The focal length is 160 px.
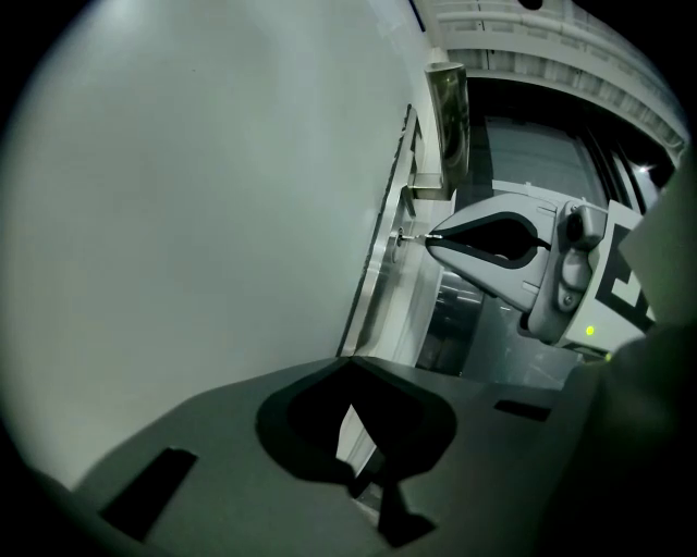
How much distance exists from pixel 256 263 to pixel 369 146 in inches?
4.88

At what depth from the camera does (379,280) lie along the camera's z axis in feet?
0.488

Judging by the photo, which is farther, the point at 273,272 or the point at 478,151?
the point at 478,151

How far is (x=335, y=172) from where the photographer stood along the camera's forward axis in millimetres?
90

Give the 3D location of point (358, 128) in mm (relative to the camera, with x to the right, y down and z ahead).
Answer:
(7, -108, 95)

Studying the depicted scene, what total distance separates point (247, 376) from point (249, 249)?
0.063 meters

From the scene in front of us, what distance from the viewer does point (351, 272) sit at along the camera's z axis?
0.426 ft

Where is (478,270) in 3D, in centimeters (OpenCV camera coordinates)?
(10.1, -0.5, 10.9)

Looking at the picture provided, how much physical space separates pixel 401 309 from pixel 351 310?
0.090 m

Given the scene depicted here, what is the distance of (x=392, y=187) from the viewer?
0.150 meters

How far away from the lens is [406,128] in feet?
0.507

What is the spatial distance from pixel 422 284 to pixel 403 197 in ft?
0.397

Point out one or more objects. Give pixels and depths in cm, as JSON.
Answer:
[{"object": "door", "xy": [219, 197], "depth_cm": 4.5}]

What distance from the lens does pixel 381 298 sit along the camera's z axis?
6.54 inches

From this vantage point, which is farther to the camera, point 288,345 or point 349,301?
point 349,301

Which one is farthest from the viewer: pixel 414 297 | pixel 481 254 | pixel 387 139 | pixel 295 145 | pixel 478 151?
pixel 478 151

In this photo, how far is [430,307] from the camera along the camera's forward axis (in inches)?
10.34

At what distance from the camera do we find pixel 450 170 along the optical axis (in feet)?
0.387
